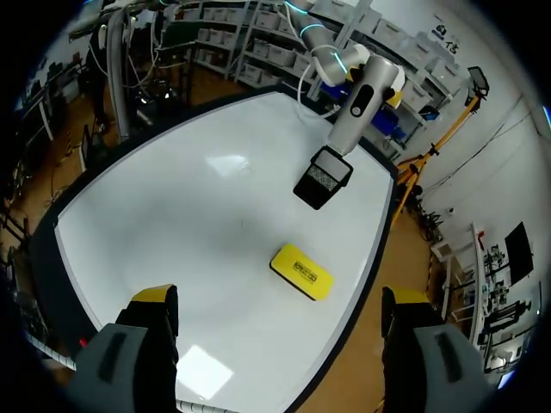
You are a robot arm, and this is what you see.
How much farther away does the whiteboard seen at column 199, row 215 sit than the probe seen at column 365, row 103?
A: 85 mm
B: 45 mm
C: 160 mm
A
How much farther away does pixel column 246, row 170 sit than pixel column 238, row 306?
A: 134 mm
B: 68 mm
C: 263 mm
A
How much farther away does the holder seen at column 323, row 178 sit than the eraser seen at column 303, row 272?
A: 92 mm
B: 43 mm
B
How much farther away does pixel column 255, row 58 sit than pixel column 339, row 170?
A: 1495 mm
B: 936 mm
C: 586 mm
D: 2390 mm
A
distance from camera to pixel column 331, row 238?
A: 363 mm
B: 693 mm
A
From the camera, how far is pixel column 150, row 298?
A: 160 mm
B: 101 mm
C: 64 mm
C
